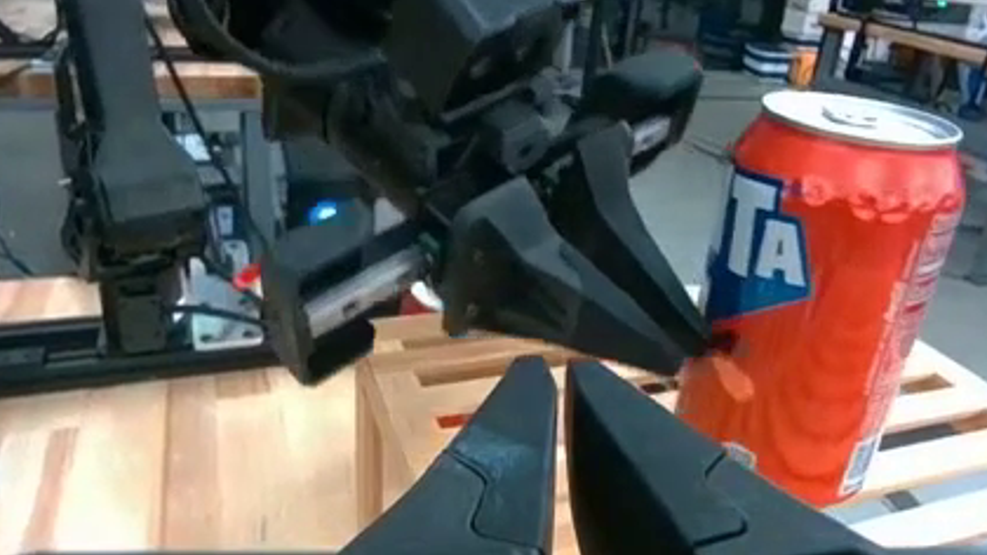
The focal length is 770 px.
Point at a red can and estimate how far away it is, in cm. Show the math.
Location: (847, 182)
Edge pixels: (710, 256), (919, 326)
Size in pixels = sqrt((919 - 710)^2 + (326 - 256)^2) = 220 px
Physical size ≈ 6.2 cm
Distance = focal length * physical size / size in pixels = 770 * 6.2 / 220 = 21.7 cm
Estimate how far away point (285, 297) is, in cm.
21.2
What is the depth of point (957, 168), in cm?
21.0
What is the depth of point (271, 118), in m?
0.321
